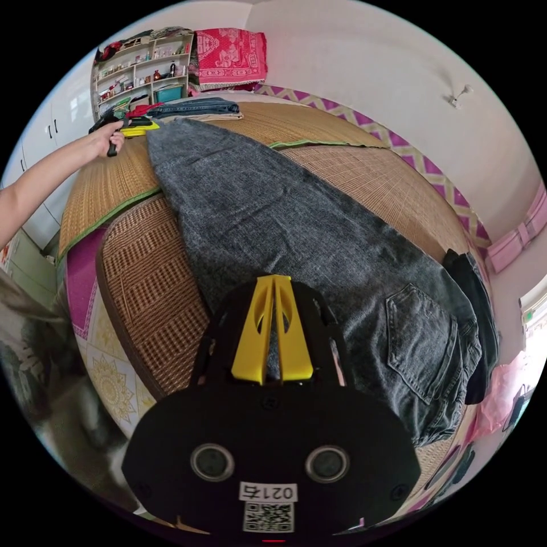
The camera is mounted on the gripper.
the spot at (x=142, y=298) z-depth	21 centimetres.
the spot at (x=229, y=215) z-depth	29 centimetres.
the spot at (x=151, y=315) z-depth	21 centimetres.
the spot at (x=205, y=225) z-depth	27 centimetres.
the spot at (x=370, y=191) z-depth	50 centimetres.
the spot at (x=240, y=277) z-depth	25 centimetres.
